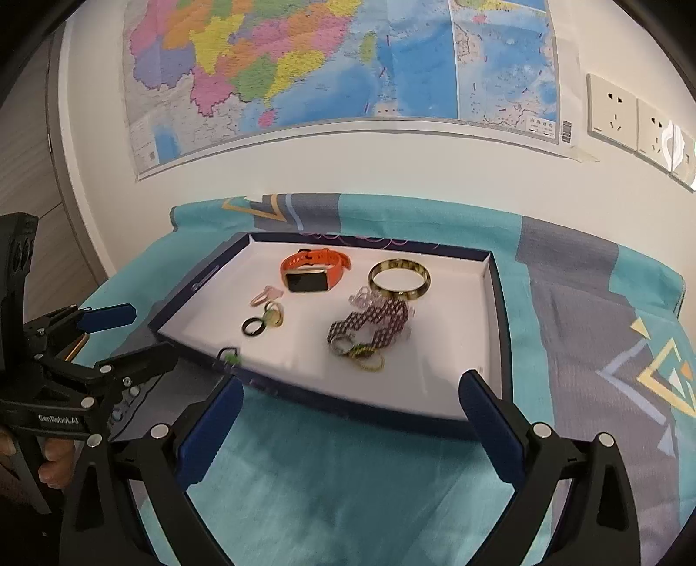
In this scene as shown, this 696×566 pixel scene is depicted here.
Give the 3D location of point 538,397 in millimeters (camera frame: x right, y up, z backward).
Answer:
(136, -69, -148)

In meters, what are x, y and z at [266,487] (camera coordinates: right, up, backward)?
(-0.050, -0.112, -0.126)

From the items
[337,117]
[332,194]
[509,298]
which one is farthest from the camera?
[332,194]

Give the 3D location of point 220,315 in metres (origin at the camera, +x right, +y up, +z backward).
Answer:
(-0.131, -0.014, -0.248)

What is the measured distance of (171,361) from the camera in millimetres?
128

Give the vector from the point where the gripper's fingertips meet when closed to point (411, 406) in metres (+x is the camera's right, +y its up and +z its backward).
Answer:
(0.040, -0.032, -0.032)

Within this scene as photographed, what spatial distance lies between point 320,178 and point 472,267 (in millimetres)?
253

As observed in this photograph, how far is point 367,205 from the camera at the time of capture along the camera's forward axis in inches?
13.82

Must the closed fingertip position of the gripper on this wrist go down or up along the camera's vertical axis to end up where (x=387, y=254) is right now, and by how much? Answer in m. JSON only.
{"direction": "up", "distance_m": 0.087}

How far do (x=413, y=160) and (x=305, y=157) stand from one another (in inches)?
6.32

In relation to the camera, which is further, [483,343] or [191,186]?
[191,186]

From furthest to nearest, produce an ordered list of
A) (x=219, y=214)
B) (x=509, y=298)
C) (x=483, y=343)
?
1. (x=219, y=214)
2. (x=509, y=298)
3. (x=483, y=343)

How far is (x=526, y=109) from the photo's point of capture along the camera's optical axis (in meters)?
0.202

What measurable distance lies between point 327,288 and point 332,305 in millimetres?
21

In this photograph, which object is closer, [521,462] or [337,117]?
[521,462]

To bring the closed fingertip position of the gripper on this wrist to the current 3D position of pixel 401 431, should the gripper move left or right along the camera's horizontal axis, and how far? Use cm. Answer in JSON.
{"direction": "right", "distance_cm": 3.1}

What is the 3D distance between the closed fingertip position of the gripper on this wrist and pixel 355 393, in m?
0.052

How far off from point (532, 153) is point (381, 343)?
0.969ft

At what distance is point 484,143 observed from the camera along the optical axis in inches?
10.03

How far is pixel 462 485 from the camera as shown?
0.116m

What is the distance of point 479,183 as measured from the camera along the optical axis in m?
0.289

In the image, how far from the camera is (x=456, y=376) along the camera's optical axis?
0.573 feet

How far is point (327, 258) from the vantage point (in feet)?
0.963

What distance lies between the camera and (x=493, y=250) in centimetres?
31.0

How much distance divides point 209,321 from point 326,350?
13.0 centimetres

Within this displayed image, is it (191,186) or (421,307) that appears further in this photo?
(191,186)

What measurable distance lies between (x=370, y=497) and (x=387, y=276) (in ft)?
0.676
